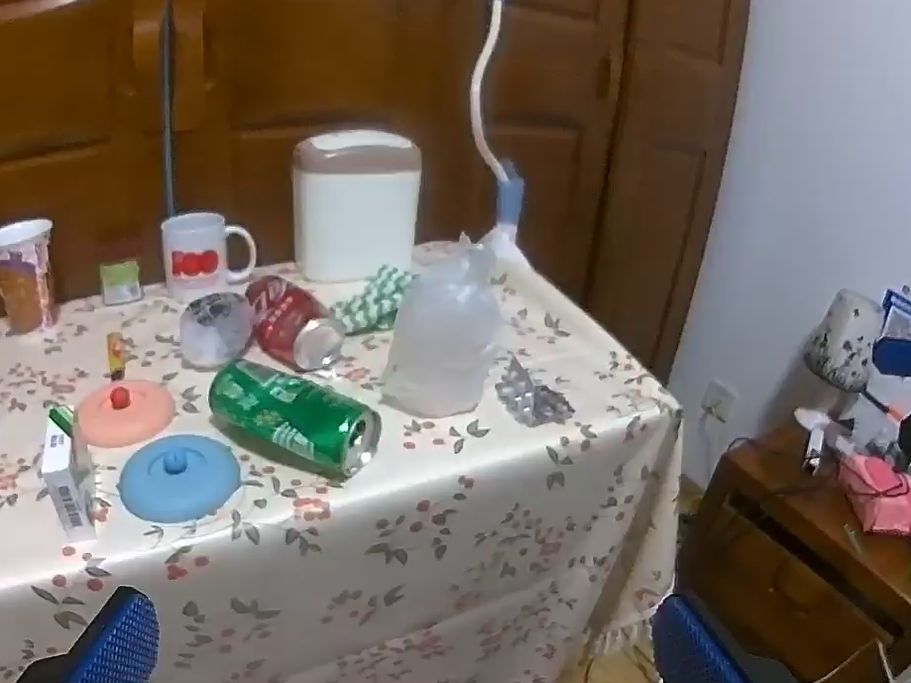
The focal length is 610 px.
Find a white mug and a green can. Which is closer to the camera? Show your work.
White mug: at (193, 238), depth ≈ 67.8 cm
Green can: at (265, 403), depth ≈ 48.4 cm
Depths: 48.4 < 67.8
Closer: green can
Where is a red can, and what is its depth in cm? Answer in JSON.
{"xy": [292, 327], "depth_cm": 58.7}
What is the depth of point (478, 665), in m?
0.70
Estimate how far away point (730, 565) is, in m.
1.02
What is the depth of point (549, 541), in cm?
60.9
